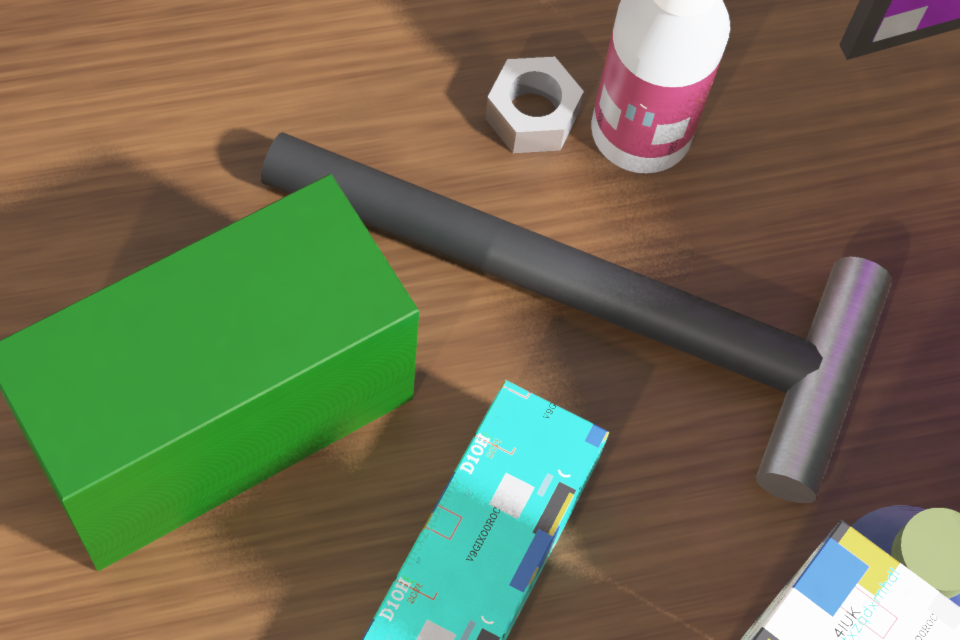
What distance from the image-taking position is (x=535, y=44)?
0.863 meters

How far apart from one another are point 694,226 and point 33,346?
31.0 cm

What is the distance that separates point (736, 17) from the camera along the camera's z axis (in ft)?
2.873

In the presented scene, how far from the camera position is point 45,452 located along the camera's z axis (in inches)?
26.20

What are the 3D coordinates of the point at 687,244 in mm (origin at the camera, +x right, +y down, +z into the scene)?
(95, -35, 826)

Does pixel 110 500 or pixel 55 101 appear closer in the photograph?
pixel 110 500

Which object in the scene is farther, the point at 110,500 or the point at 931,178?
the point at 931,178

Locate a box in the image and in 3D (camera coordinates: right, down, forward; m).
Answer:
[212, 369], at (-0.101, 0.019, 0.682)

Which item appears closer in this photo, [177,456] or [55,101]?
[177,456]

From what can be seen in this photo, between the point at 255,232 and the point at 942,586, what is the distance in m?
0.290

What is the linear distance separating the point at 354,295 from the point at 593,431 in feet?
0.395

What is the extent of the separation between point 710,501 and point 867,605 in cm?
21.2

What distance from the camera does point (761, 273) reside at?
0.822 meters

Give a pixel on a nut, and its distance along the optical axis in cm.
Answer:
(541,83), 84.2 cm

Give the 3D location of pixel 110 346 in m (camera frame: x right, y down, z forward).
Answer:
(-0.140, 0.010, 0.683)

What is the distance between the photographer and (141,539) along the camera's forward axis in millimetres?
745

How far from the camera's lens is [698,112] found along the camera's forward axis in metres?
0.804

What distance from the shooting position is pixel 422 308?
2.642 feet

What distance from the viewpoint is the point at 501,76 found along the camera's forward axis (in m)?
0.831
